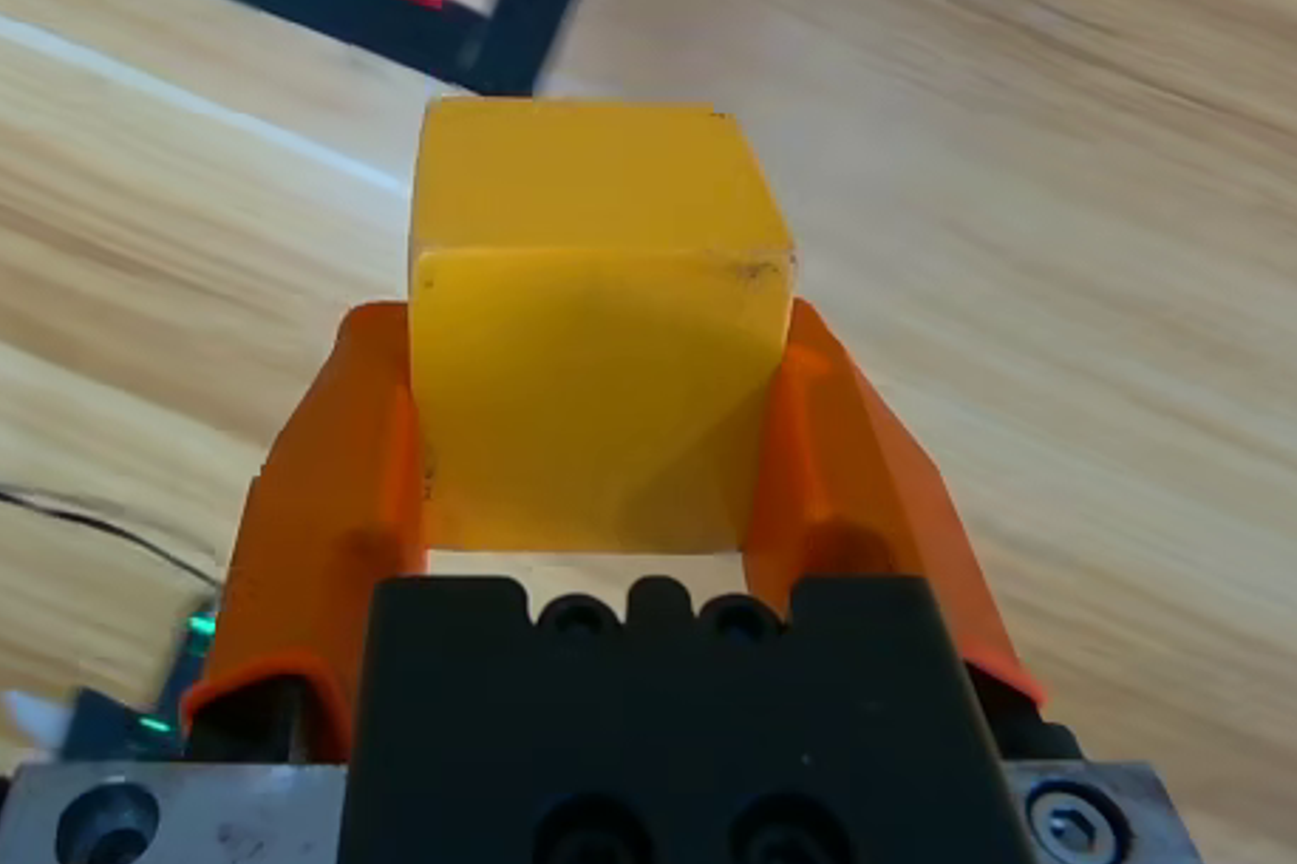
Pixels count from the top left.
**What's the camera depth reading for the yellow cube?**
11.6 cm

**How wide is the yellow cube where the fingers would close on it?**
4.0 cm

